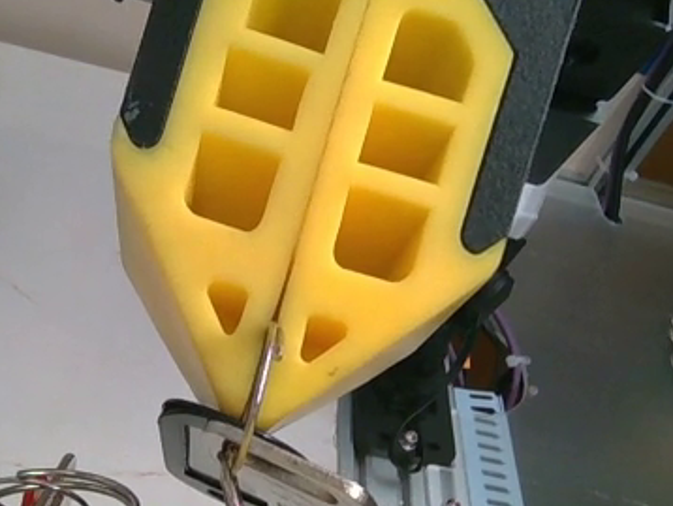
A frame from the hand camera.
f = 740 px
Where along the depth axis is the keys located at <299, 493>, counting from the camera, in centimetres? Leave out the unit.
9.2
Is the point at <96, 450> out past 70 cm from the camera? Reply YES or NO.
NO
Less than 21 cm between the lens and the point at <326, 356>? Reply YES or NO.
YES
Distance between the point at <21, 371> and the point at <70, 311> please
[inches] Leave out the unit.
2.4
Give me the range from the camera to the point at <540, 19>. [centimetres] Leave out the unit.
9.6
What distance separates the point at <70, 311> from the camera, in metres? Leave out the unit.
0.497
